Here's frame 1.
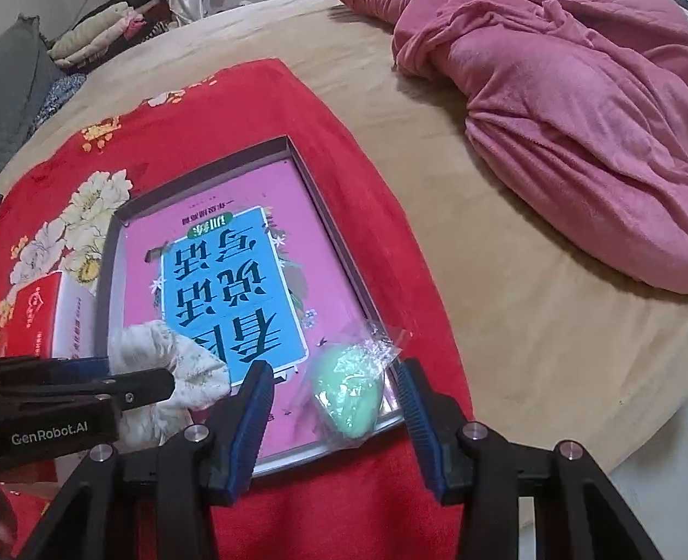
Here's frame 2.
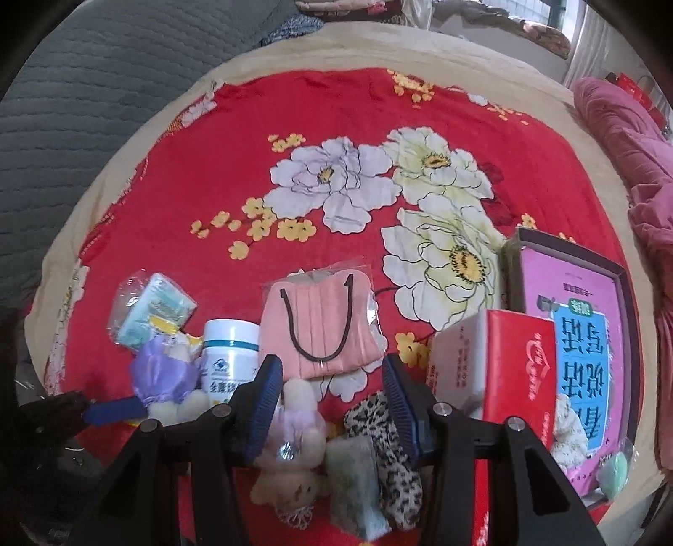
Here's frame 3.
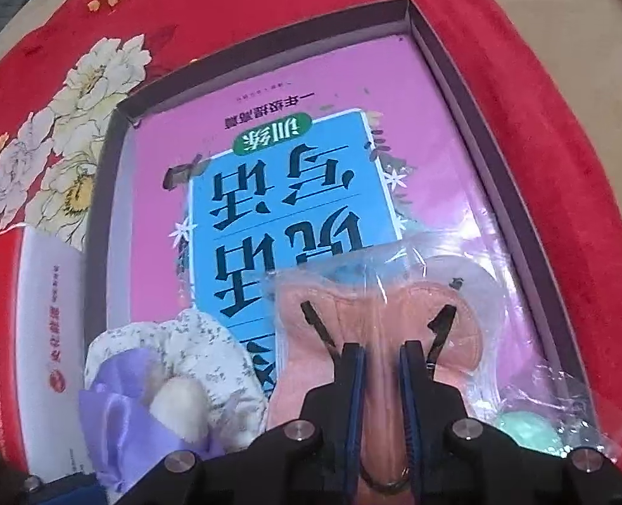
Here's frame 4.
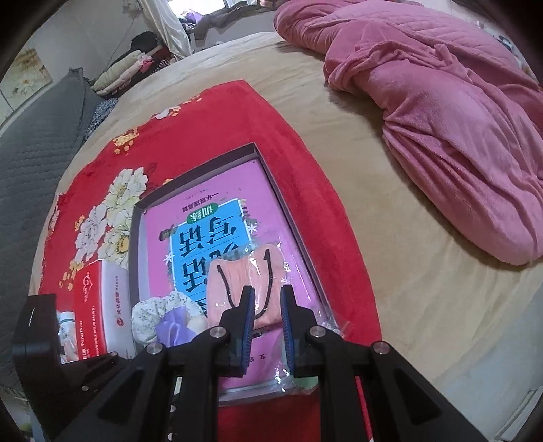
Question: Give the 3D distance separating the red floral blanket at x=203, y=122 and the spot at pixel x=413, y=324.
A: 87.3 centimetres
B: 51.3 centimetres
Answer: B: 51.3 centimetres

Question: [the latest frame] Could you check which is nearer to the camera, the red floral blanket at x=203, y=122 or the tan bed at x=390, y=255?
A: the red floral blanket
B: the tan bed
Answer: B: the tan bed

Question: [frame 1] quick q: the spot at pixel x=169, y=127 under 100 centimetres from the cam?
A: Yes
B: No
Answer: A: Yes

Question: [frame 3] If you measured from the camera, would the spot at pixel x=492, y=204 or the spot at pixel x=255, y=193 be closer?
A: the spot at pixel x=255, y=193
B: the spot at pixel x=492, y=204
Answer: B: the spot at pixel x=492, y=204

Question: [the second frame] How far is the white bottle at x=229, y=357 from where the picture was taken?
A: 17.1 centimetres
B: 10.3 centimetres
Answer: A: 17.1 centimetres

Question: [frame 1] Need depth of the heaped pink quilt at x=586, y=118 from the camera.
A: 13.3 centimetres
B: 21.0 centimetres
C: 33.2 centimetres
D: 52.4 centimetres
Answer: B: 21.0 centimetres

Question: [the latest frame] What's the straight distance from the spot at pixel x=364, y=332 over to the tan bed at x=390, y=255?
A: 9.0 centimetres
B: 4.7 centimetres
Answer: A: 9.0 centimetres

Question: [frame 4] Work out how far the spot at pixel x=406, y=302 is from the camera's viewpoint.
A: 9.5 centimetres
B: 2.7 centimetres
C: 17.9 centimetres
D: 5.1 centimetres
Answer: C: 17.9 centimetres

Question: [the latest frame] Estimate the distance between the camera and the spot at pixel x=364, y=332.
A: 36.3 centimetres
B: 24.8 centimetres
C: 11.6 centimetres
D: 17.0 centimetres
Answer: D: 17.0 centimetres

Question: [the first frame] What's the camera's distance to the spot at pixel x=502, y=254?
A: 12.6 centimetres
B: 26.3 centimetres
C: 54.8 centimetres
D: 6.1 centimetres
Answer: B: 26.3 centimetres

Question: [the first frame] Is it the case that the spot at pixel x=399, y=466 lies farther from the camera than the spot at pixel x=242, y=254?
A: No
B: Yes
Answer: A: No

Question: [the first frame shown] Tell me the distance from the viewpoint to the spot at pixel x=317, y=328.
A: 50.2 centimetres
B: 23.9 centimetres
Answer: B: 23.9 centimetres

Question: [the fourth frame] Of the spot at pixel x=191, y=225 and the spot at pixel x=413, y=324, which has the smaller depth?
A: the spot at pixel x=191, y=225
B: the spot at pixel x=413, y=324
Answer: B: the spot at pixel x=413, y=324

